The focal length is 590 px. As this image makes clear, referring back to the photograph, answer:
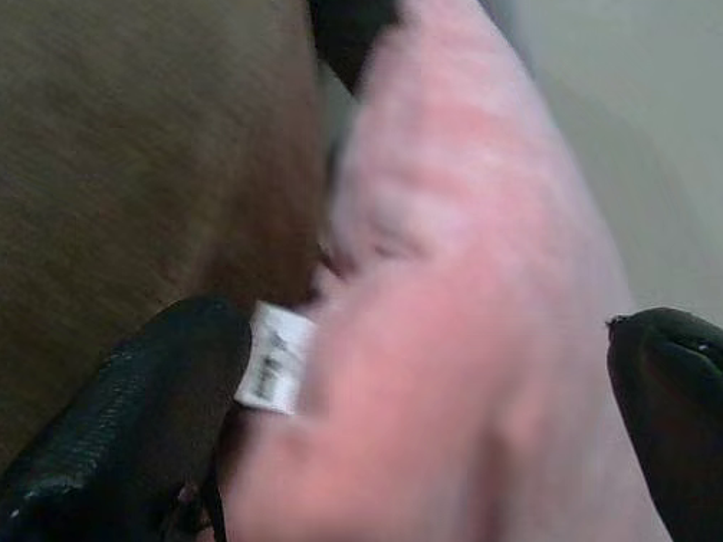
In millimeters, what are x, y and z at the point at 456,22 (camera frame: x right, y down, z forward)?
(37, -98, 234)

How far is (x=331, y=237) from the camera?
0.200m

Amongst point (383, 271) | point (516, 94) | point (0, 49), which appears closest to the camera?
point (0, 49)

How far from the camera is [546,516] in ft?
0.580

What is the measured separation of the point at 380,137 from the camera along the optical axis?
8.47 inches

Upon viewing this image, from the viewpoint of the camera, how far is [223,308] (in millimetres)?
100

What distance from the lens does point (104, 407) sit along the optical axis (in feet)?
0.225

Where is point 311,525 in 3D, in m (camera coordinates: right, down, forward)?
(-0.011, 0.058, 0.132)

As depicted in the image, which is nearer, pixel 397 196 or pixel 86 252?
pixel 86 252

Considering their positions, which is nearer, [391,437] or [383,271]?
[391,437]

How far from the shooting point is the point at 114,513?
0.065m

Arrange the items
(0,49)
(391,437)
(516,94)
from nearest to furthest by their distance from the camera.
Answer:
(0,49) < (391,437) < (516,94)

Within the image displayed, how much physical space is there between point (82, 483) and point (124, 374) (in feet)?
0.052

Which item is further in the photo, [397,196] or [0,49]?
[397,196]

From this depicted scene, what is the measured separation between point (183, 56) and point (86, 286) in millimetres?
57

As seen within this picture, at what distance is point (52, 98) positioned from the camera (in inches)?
4.71

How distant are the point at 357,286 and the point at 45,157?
3.50 inches

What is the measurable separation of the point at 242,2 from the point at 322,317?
85 millimetres

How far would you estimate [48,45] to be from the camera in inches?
4.76

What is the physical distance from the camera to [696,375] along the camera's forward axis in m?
0.077

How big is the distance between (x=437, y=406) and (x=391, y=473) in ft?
0.071

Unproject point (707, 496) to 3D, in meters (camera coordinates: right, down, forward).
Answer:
(0.045, 0.029, 0.074)
